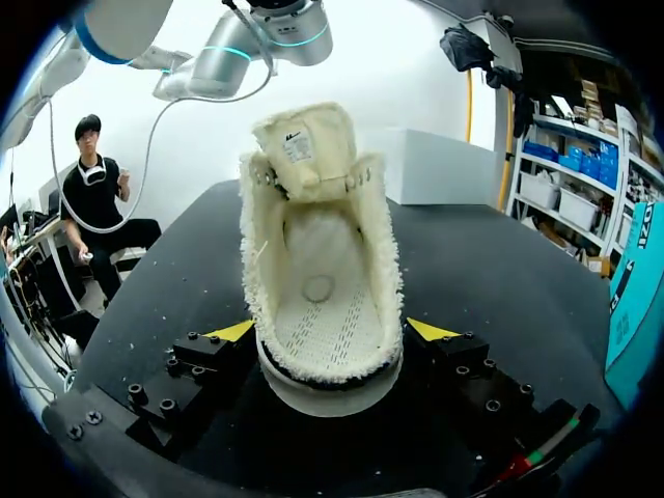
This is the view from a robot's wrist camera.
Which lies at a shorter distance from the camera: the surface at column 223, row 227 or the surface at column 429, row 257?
the surface at column 429, row 257
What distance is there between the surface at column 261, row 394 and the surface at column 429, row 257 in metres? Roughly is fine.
0.20 m
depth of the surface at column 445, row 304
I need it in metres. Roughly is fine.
0.15 m
